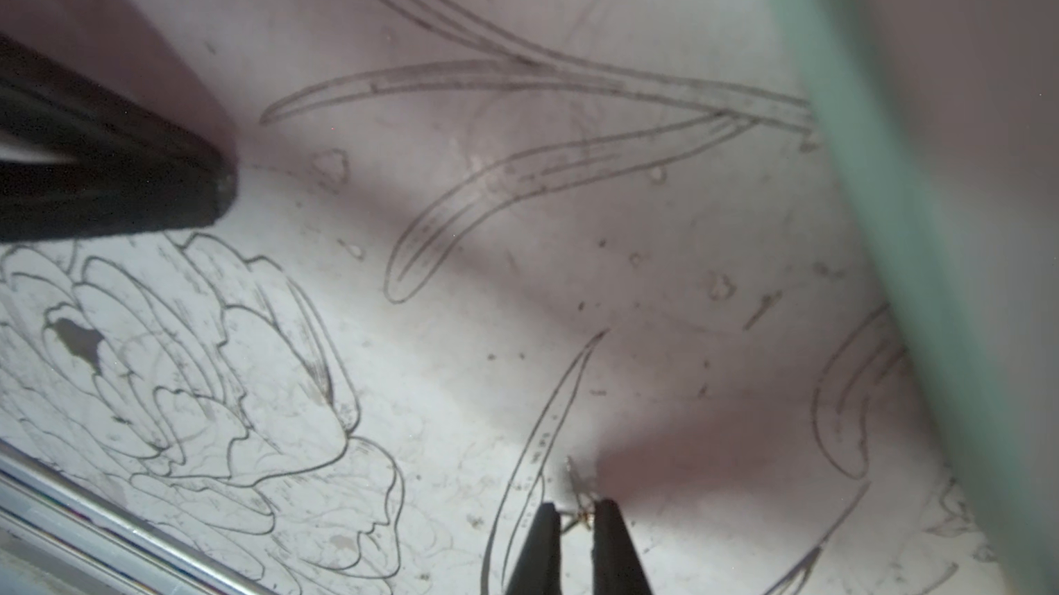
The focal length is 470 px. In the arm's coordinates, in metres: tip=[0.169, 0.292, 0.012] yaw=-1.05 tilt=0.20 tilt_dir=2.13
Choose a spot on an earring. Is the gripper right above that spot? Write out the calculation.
Earring: at (581, 502)
Where the gripper would land: (584, 499)
Gap right in the picture ≈ -0.001 m
Gap up in the picture ≈ 0.000 m
Picture right, in the arm's axes = (cos(yaw), sin(yaw)) = (cos(-1.05), sin(-1.05)) = (0.498, -0.867)
Picture up, in the arm's axes = (-sin(yaw), cos(yaw)) = (0.867, 0.498)
Move = gap right × picture right + gap up × picture up = -0.001 × (0.498, -0.867) + 0.000 × (0.867, 0.498) = (0.000, 0.001) m
New position = tip + move = (0.169, 0.292) + (0.000, 0.001) = (0.169, 0.293) m
Distance to move = √(0.000² + 0.001²) = 0.001 m
Lined up (within 0.02 m)? 0.001 < 0.02, so yes
